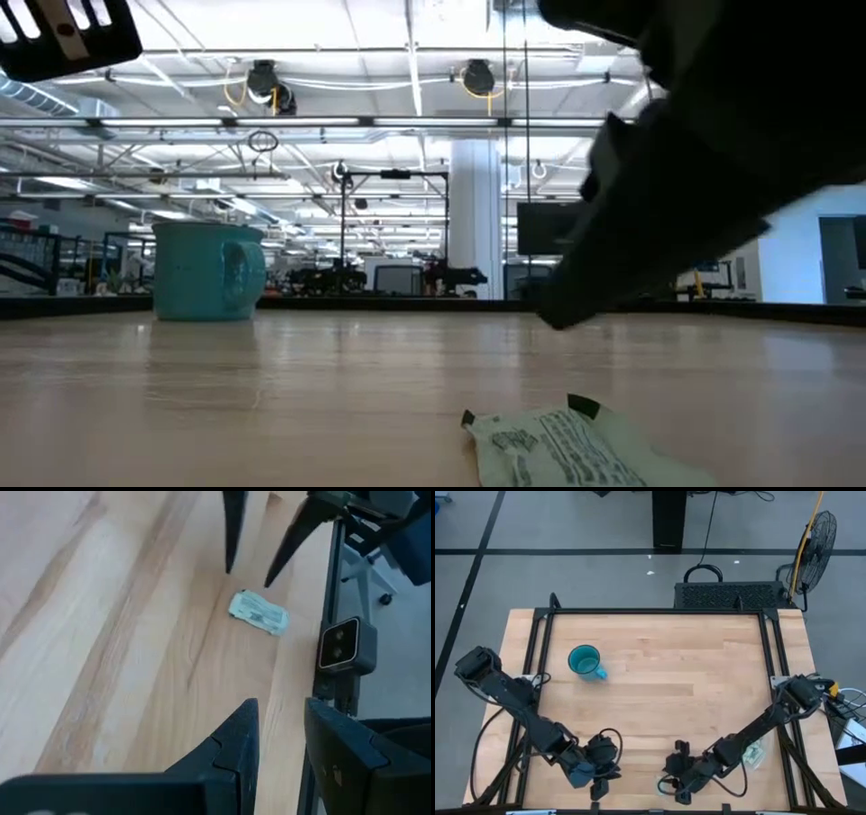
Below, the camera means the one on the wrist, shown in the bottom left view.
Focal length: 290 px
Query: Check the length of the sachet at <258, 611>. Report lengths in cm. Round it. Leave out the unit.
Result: 6
